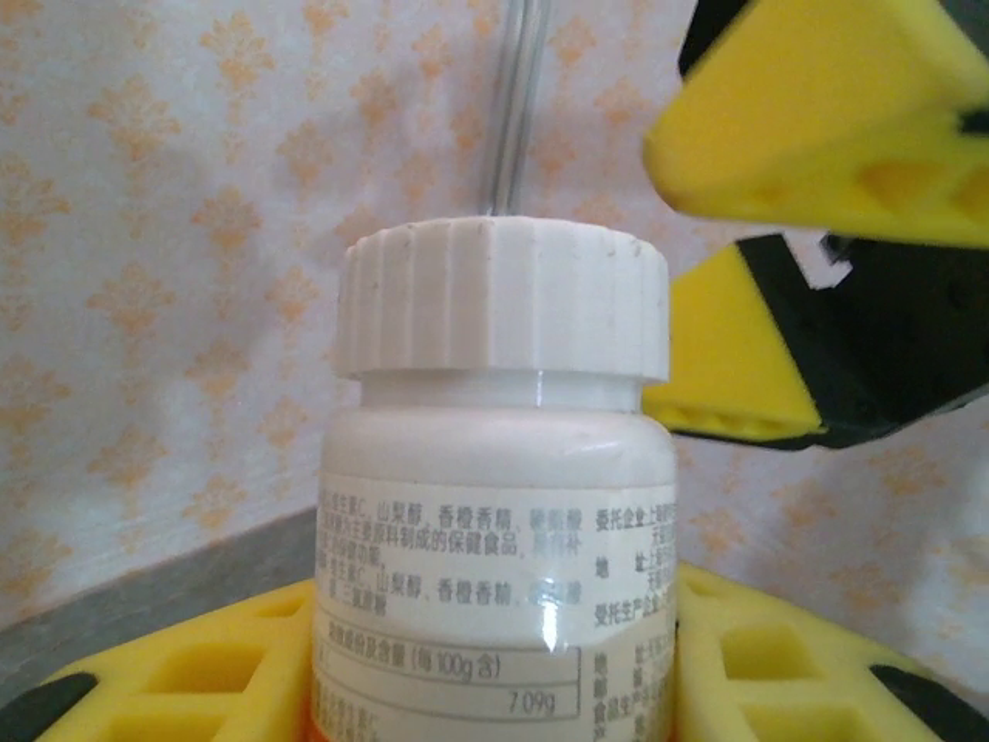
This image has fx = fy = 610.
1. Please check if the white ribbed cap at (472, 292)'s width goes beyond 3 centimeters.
nope
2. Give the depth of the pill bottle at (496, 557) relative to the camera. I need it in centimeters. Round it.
around 6 centimeters
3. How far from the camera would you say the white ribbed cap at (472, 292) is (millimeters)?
around 60 millimeters
